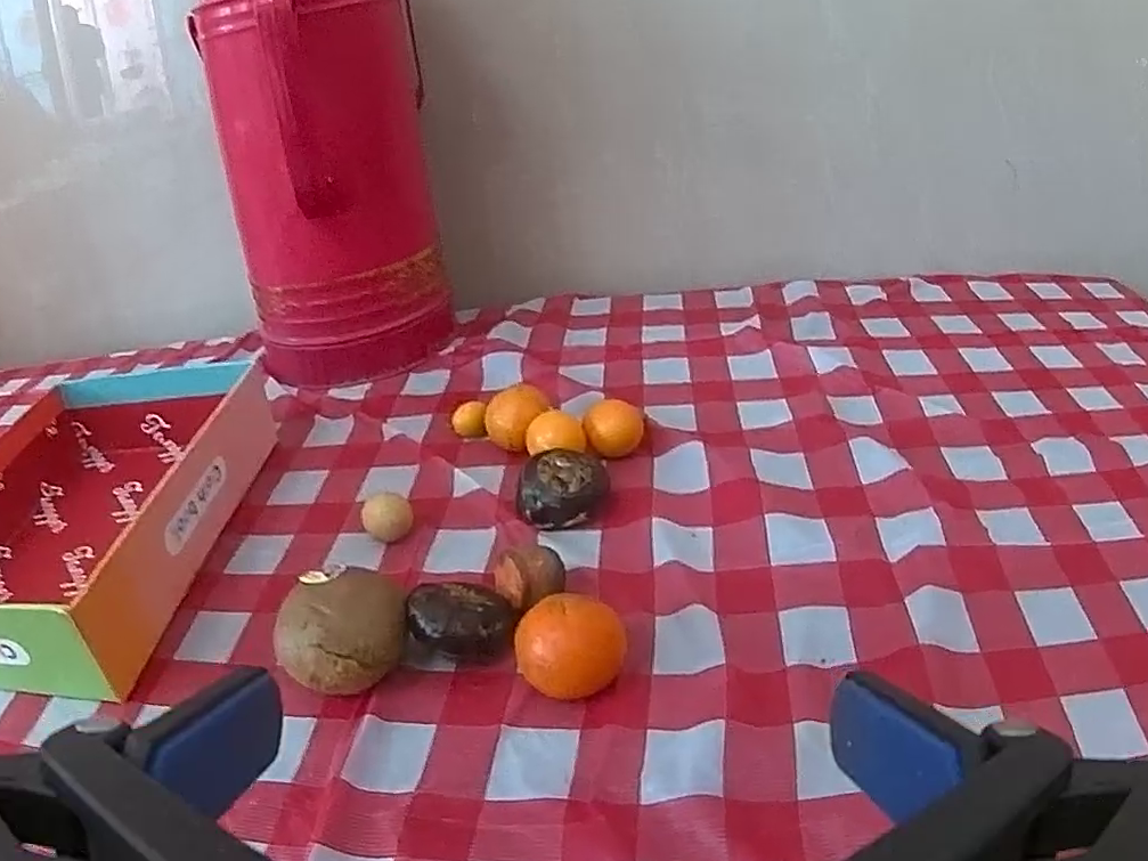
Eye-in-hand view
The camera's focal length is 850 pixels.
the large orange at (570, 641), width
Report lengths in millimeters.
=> Close to 41 millimeters.
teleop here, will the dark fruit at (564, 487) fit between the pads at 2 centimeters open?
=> no
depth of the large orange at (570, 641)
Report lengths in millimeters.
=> Estimated at 305 millimeters.
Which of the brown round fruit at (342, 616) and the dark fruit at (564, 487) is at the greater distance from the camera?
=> The dark fruit.
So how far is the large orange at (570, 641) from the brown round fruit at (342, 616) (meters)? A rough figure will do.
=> My estimate is 0.09 meters.
